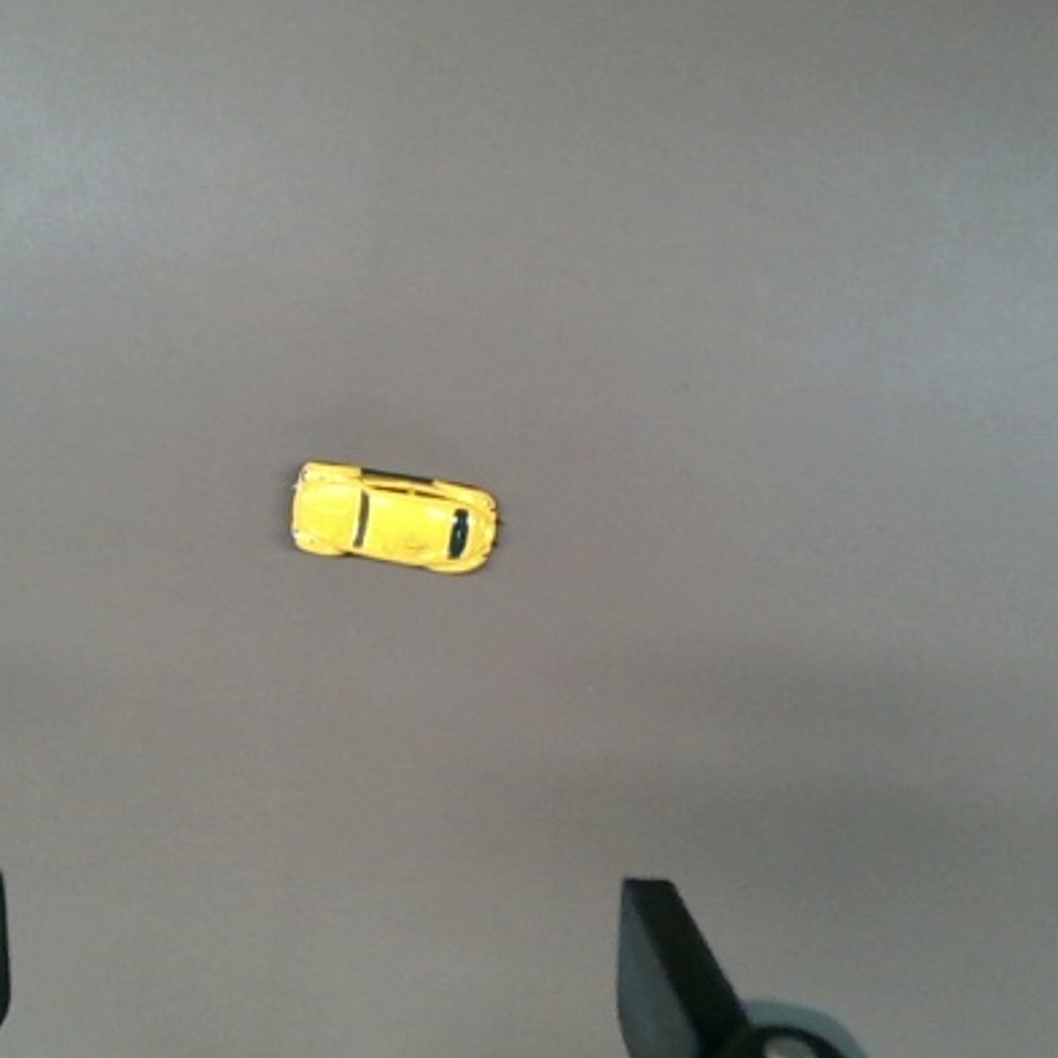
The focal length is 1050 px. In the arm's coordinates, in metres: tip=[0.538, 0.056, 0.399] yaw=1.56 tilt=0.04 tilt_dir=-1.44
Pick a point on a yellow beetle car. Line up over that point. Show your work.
Yellow beetle car: pixel (424, 523)
Where the gripper would land: (391, 551)
Gap right in the image ≈ 0.017 m
Gap up in the image ≈ 0.014 m
Image right, in the arm's axes = (cos(yaw), sin(yaw)) = (cos(1.56), sin(1.56)) = (0.011, 1.000)
Image up, in the arm's axes = (-sin(yaw), cos(yaw)) = (-1.000, 0.011)
Move = gap right × image right + gap up × image up = 0.017 × (0.011, 1.000) + 0.014 × (-1.000, 0.011) = (-0.014, 0.017) m
Goal = tip + move = (0.538, 0.056) + (-0.014, 0.017) = (0.524, 0.073) m
Length of the move = √((-0.014)² + 0.017²) = 0.022 m
Lined up before the move (within 0.02 m)? 0.022 ≥ 0.02, so no
